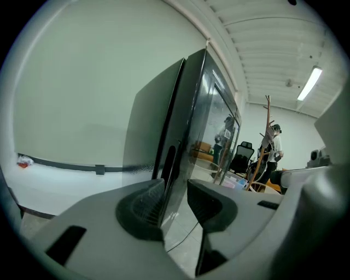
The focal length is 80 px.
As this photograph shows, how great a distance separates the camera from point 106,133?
51.6 cm

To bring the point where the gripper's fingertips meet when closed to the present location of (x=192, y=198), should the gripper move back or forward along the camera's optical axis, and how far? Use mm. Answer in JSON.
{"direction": "back", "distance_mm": 26}

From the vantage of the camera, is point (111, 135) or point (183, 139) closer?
point (183, 139)

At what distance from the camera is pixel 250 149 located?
1805 millimetres

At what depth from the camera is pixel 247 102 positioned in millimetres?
2491

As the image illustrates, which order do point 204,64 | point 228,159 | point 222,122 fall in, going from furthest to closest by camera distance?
1. point 228,159
2. point 222,122
3. point 204,64

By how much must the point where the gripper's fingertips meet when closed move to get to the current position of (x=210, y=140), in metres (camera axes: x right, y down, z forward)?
(0.054, -0.050, 0.034)

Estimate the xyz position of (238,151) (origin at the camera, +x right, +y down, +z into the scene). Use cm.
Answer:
(183.6, 36.9, 208.5)

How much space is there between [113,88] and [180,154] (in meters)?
0.694

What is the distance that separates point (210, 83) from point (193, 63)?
44mm

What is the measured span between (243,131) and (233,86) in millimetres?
1681

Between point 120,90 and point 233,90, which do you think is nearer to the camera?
point 120,90

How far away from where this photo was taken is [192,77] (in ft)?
0.341

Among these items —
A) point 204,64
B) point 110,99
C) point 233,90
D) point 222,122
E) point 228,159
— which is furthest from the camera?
point 233,90

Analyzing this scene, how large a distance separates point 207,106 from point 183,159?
0.282 feet

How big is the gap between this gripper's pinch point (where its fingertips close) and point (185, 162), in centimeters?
2.0

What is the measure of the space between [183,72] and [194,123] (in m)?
0.087

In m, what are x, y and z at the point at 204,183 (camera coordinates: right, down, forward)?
(0.032, 0.052, 0.086)

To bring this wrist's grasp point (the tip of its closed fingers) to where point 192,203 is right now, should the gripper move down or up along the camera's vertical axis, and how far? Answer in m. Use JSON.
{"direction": "down", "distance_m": 0.024}

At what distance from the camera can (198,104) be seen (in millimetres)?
106

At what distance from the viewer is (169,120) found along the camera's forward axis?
0.404ft

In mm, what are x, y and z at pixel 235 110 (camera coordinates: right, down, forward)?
(162, -77, 192)

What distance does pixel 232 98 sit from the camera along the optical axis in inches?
6.26

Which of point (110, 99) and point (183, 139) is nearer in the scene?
point (183, 139)

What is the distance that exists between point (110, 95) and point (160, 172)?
0.669 m

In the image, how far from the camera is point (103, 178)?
52.9cm

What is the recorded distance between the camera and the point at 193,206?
0.081m
